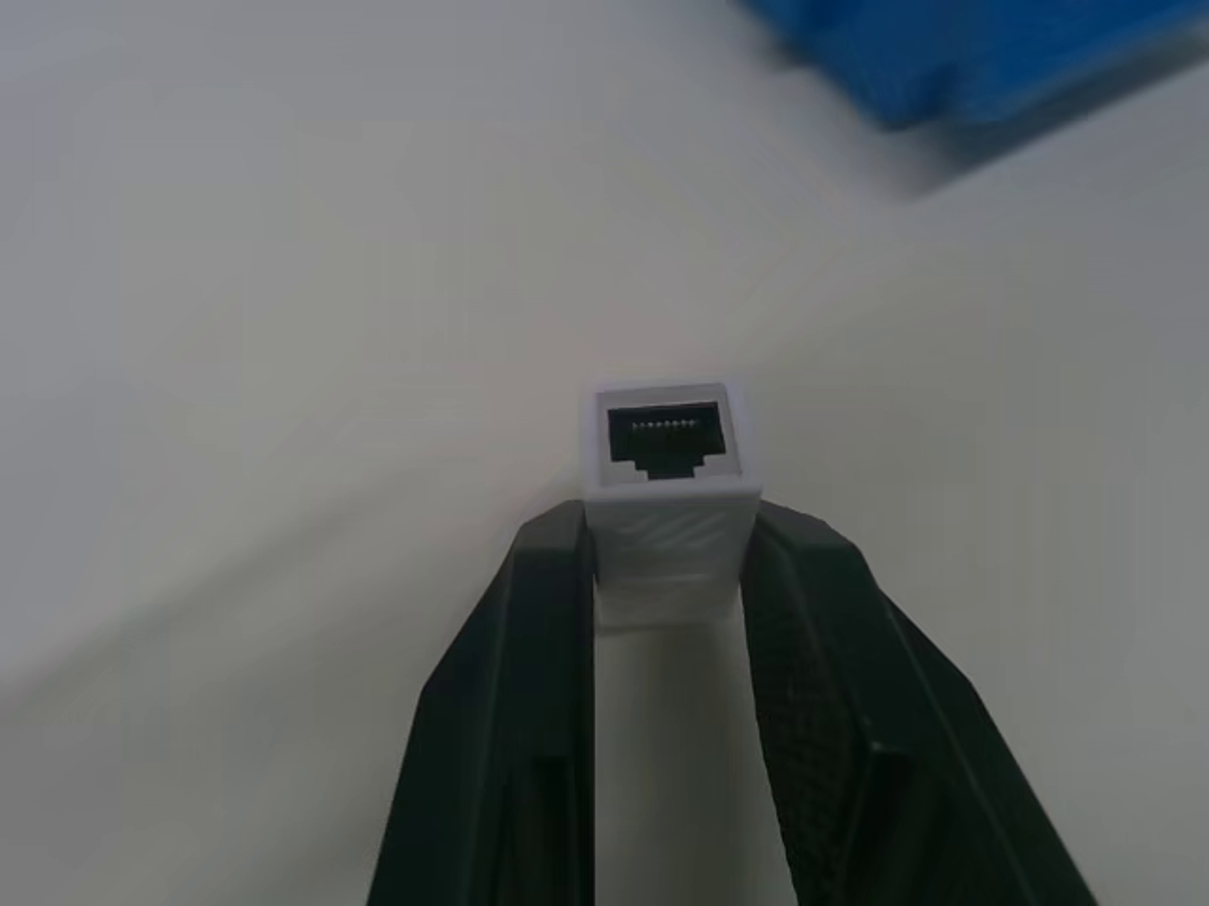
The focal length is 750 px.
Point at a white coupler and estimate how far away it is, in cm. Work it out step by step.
Position in the image: (667, 489)
Opposite edges: (587, 508), (758, 495)
Apparent span = √((758 − 587)² + (508 − 495)²) = 171 px
Physical span ≈ 1.9 cm
Distance from the camera = focal length × physical span ÷ apparent span = 750 × 1.9 ÷ 171 = 8.3 cm
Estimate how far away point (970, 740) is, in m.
0.061
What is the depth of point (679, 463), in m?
0.086
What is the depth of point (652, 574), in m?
0.099
